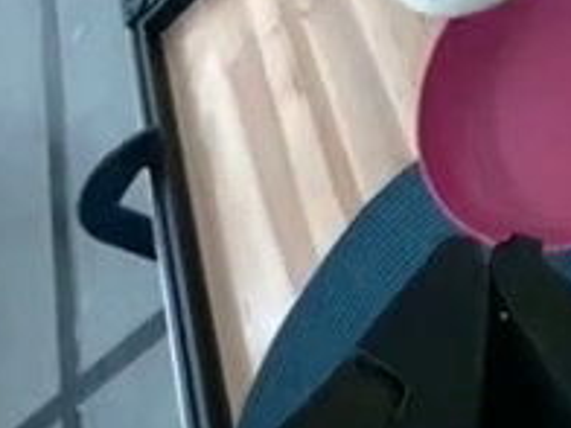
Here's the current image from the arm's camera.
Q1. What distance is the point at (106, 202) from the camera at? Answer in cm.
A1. Looks like 76.2 cm.

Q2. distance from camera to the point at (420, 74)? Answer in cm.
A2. I'd estimate 58.5 cm.

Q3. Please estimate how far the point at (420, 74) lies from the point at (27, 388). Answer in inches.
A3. Best guess: 89.0 in.

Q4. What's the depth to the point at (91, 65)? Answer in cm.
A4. 303.7 cm, roughly.

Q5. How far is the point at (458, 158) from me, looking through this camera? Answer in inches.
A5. About 20.5 in.

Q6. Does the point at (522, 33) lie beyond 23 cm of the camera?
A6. Yes.

